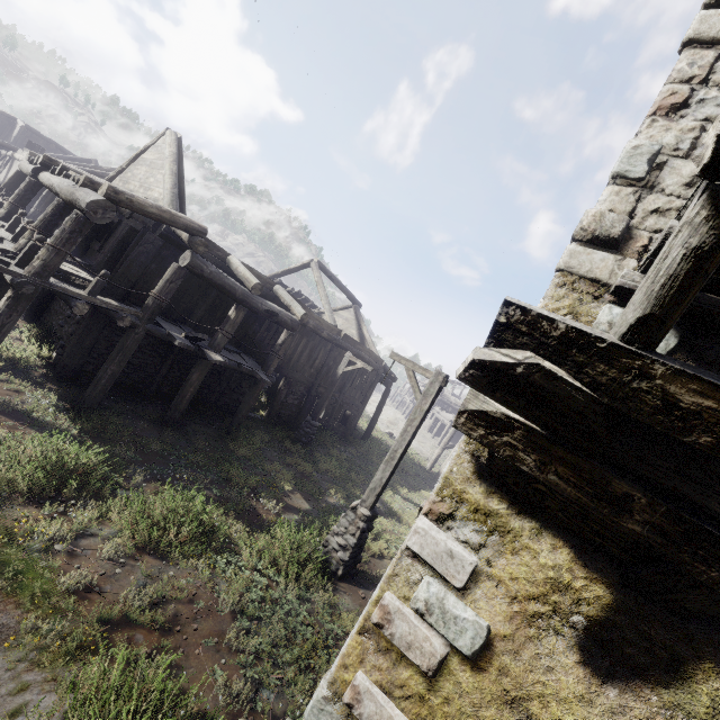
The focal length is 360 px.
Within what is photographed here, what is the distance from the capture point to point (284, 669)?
495 centimetres

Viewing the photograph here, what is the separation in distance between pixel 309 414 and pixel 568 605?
54.0 ft

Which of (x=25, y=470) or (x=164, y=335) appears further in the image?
(x=164, y=335)

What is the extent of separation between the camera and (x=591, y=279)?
3.75m

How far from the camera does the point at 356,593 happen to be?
766 centimetres

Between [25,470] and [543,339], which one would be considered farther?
[25,470]

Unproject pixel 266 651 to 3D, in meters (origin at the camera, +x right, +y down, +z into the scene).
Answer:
(-1.30, 4.05, 4.99)

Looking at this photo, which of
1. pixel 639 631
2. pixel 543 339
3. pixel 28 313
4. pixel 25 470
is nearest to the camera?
pixel 543 339

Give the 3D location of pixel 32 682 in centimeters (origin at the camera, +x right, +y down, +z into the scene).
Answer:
(-317, 312, 348)

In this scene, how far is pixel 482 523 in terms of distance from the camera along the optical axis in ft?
12.1

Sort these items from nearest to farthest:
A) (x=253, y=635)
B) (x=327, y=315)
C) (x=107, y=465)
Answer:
(x=253, y=635)
(x=107, y=465)
(x=327, y=315)

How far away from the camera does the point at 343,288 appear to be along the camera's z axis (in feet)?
77.9

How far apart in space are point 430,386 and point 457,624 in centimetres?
511

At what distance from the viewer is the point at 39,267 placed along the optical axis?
311 inches

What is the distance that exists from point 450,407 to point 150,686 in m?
47.8

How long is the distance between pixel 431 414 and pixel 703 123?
139 ft

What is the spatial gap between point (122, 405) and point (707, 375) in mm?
12528

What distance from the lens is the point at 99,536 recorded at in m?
5.90

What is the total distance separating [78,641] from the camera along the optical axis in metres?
3.92

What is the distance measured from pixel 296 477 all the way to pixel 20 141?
40995 mm

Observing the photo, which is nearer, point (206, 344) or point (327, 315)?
point (206, 344)

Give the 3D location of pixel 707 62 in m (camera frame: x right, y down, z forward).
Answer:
(3.64, -3.12, 3.78)

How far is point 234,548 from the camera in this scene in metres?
7.23
